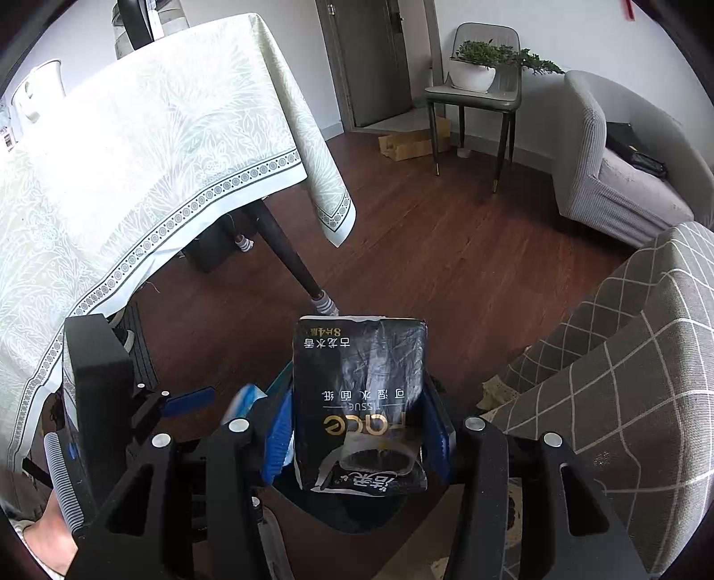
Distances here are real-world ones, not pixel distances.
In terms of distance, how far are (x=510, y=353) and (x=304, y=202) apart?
1053mm

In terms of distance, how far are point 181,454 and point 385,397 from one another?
0.242 ft

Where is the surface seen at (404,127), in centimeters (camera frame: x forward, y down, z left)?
(178.2, -133.3, -37.5)

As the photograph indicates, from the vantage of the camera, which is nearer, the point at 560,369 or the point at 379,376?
the point at 379,376

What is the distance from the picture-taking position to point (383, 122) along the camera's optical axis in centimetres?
194.3

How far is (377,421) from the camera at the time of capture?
0.306 feet

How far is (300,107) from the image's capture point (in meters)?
0.31

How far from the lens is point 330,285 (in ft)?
2.73

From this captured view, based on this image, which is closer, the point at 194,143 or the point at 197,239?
the point at 194,143

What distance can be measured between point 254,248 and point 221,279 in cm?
18.5

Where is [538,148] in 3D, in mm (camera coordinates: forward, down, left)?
(1058, -818, -978)

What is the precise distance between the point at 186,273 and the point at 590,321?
1294 mm

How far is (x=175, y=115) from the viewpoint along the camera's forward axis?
21.7 cm

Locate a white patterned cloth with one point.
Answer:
[134,156]

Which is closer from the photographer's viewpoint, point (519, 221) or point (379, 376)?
point (379, 376)

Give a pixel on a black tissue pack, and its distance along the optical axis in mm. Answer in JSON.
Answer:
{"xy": [361, 393], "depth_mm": 96}

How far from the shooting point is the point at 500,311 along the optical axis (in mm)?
674

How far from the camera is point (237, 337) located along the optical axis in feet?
2.50

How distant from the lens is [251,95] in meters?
0.26
